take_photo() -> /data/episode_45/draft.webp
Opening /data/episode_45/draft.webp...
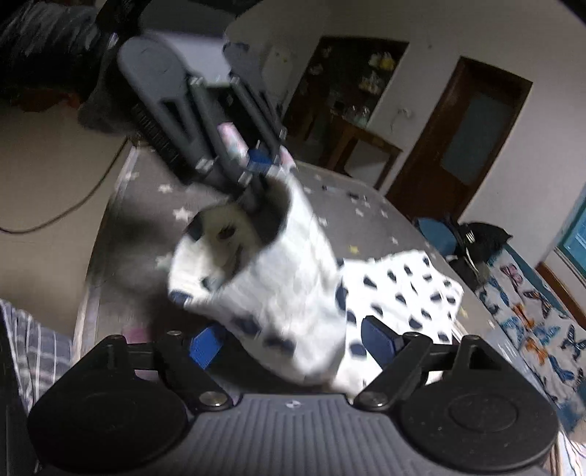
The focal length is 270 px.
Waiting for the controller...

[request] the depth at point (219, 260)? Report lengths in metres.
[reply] Roughly 0.154 metres
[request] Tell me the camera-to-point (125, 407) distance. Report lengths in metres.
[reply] Roughly 0.044 metres
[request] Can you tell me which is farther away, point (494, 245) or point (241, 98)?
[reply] Point (494, 245)
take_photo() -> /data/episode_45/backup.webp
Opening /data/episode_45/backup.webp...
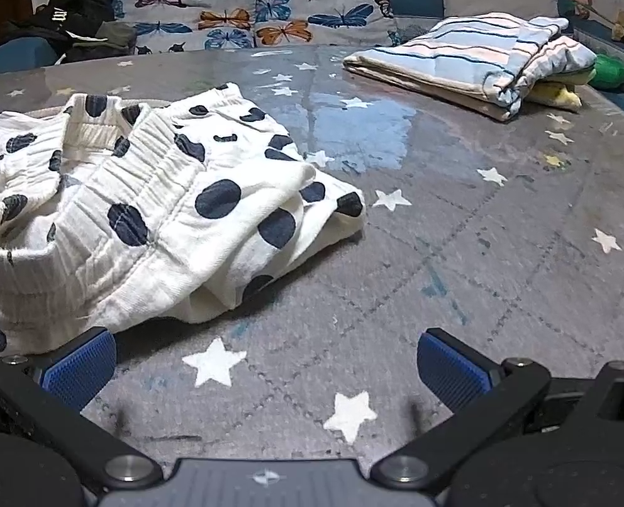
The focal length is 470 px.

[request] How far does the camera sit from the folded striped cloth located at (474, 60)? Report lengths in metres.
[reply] Roughly 0.412 metres
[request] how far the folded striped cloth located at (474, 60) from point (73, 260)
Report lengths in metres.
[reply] Roughly 0.406 metres
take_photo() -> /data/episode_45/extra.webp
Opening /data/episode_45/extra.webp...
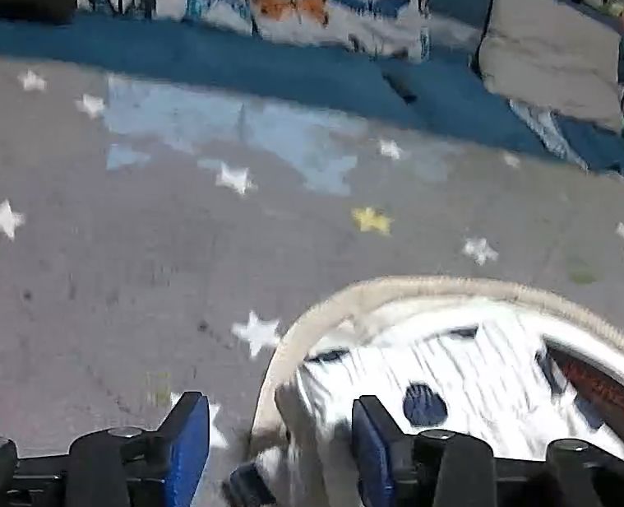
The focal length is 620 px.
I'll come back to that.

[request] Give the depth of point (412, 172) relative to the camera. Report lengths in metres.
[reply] Roughly 0.439 metres
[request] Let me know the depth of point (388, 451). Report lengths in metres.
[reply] Roughly 0.116 metres
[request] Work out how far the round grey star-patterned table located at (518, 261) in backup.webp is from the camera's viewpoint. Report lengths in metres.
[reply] Roughly 0.240 metres
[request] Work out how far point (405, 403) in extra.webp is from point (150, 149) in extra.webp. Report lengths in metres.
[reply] Roughly 0.231 metres
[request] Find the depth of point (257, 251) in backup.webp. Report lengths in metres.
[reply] Roughly 0.194 metres
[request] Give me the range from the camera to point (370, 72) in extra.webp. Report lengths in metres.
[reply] Roughly 1.590 metres
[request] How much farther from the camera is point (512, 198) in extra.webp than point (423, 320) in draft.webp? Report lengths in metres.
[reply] 0.132 metres
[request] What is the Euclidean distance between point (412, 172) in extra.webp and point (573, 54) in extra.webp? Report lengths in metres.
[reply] Roughly 1.874 metres
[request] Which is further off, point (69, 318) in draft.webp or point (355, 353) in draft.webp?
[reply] Point (69, 318) in draft.webp
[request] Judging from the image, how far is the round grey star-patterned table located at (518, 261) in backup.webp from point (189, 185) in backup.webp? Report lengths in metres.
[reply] Roughly 0.177 metres
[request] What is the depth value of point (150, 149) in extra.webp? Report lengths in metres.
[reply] Roughly 0.353 metres
